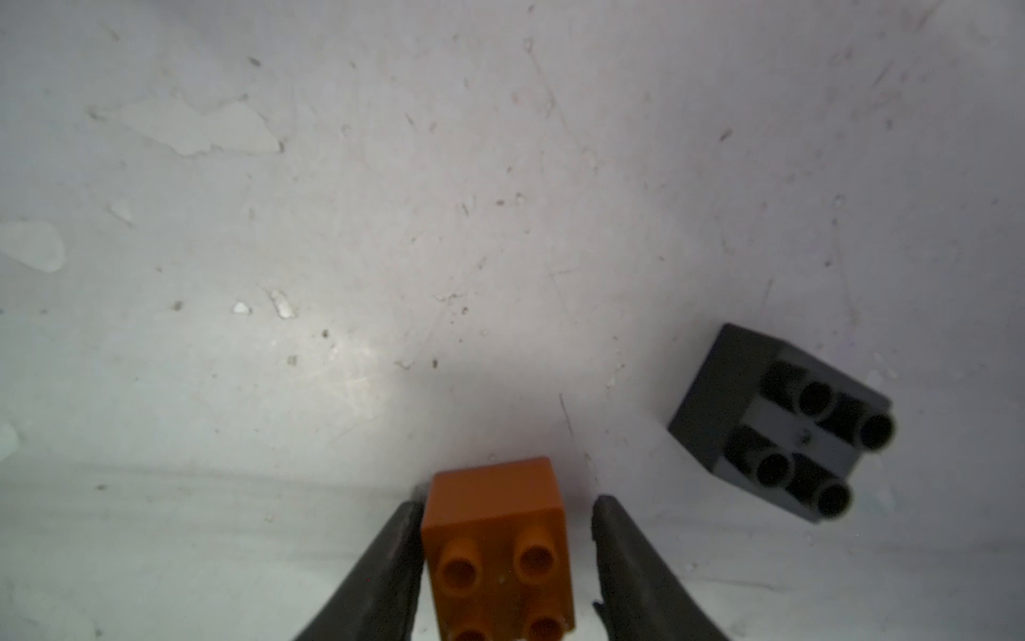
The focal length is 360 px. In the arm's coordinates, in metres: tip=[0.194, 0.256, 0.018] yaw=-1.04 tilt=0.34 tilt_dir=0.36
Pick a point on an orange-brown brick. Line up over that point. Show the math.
Orange-brown brick: at (498, 554)
Where the gripper would land: (507, 518)
Gap right in the image ≈ -0.002 m
Gap up in the image ≈ 0.004 m
Image right, in the arm's axes = (cos(yaw), sin(yaw)) = (cos(-1.04), sin(-1.04)) = (0.506, -0.862)
Image up, in the arm's axes = (-sin(yaw), cos(yaw)) = (0.862, 0.506)
Move = gap right × image right + gap up × image up = -0.002 × (0.506, -0.862) + 0.004 × (0.862, 0.506) = (0.002, 0.004) m
Goal = tip + move = (0.194, 0.256) + (0.002, 0.004) = (0.196, 0.260) m
Length of the move = √(0.002² + 0.004²) = 0.004 m
Lined up to begin with (within 0.02 m)? 0.004 < 0.02, so yes
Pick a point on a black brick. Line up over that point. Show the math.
Black brick: at (776, 422)
Where the gripper would land: (507, 518)
Gap right in the image ≈ 0.058 m
Gap up in the image ≈ 0.031 m
Image right, in the arm's axes = (cos(yaw), sin(yaw)) = (cos(-1.04), sin(-1.04)) = (0.506, -0.862)
Image up, in the arm's axes = (-sin(yaw), cos(yaw)) = (0.862, 0.506)
Move = gap right × image right + gap up × image up = 0.058 × (0.506, -0.862) + 0.031 × (0.862, 0.506) = (0.056, -0.034) m
Goal = tip + move = (0.194, 0.256) + (0.056, -0.034) = (0.250, 0.222) m
Length of the move = √(0.056² + (-0.034)²) = 0.066 m
Lined up to begin with (within 0.02 m)? 0.066 ≥ 0.02, so no
